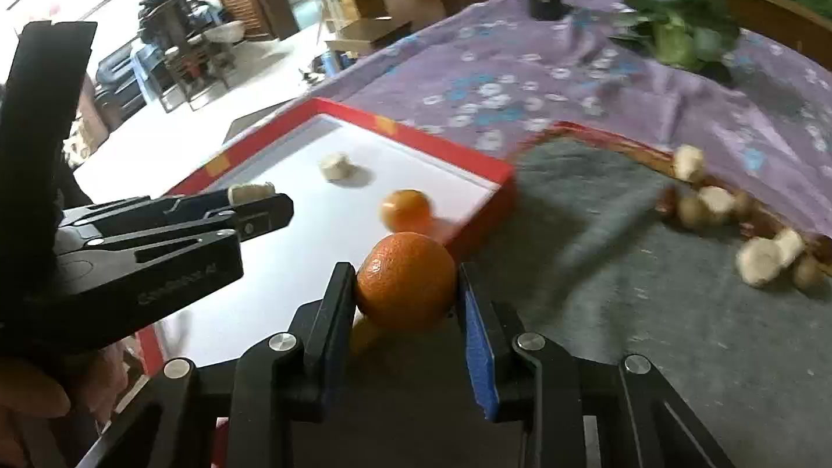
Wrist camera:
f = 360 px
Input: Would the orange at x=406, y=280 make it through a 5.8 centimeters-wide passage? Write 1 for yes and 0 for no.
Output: 1
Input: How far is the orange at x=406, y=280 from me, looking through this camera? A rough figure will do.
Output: 10 centimeters.
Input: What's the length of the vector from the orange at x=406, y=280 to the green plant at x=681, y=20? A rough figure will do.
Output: 41 centimeters.
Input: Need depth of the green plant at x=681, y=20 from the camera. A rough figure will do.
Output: 27 centimeters.
